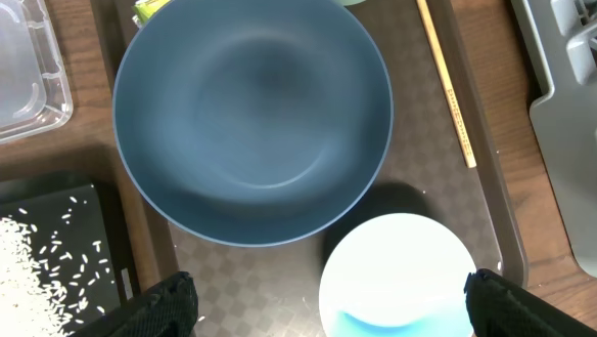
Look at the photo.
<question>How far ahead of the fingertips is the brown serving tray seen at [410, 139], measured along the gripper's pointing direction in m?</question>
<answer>About 0.209 m along the axis.</answer>
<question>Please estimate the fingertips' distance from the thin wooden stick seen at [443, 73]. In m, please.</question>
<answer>About 0.260 m from the thin wooden stick seen at [443, 73].</answer>
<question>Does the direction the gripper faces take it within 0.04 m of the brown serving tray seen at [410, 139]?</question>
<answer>No.</answer>
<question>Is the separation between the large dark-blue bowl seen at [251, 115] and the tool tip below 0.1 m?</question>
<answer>No.</answer>
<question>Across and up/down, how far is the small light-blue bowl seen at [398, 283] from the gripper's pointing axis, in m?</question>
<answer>Aligning the claw with the small light-blue bowl seen at [398, 283] in the gripper frame takes 0.059 m to the right and 0.138 m down.</answer>
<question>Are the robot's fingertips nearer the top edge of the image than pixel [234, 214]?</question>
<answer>No.</answer>
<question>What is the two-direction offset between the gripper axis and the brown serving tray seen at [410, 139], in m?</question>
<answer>The alignment correction needed for the brown serving tray seen at [410, 139] in the gripper frame is 0.072 m to the right and 0.034 m down.</answer>
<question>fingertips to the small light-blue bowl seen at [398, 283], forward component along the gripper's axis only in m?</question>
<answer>Estimated 0.141 m.</answer>
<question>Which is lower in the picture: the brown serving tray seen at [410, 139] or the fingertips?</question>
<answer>The fingertips are lower in the picture.</answer>
